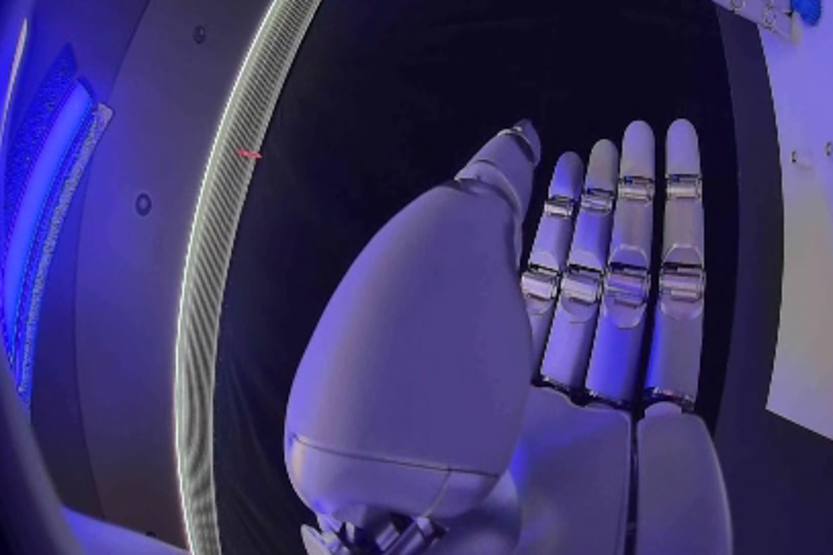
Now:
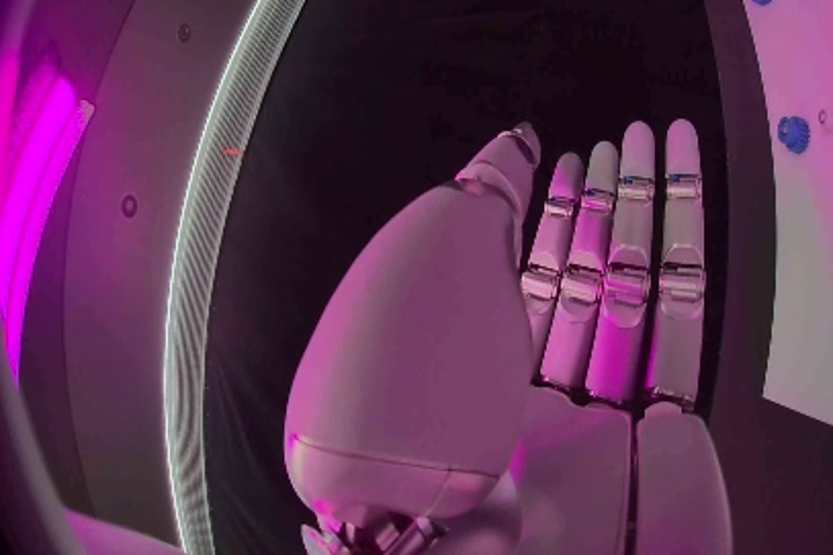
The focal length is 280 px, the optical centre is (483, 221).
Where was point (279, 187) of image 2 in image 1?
[292, 187]
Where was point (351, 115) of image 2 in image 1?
[364, 118]
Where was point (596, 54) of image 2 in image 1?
[606, 60]
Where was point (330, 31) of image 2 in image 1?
[343, 35]
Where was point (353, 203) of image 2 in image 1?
[366, 205]
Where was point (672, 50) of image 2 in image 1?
[681, 56]
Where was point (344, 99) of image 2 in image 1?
[358, 102]
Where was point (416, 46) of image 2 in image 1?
[428, 50]
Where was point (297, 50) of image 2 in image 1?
[311, 53]
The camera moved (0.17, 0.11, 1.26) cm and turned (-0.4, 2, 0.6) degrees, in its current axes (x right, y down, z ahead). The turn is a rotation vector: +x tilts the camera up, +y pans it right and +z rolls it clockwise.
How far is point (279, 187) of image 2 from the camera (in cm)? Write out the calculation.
In image 1: (292, 187)
Lens distortion: too large to triangulate
Estimated depth ≈ 79.9 cm
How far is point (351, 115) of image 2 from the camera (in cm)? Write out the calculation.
In image 1: (364, 118)
Lens distortion: too large to triangulate
Estimated depth ≈ 75.7 cm
